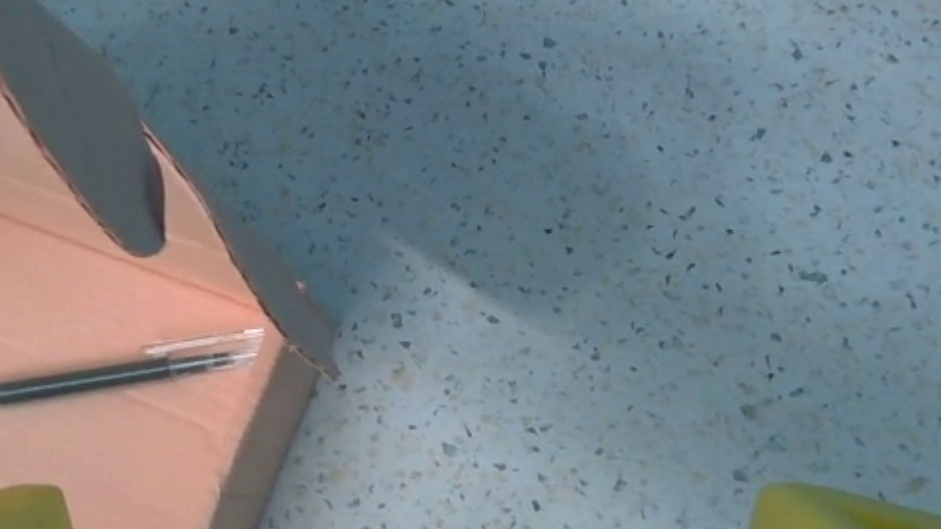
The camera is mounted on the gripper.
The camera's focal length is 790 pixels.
What's the horizontal direction, as seen in this image, that the box @ (4, 230) should be moved to line up with the gripper?
right
Would the fingertips end up beyond the box @ (4, 230) if the gripper moved forward exactly 70 millimeters? Write 1 for yes and 0 for no.
0
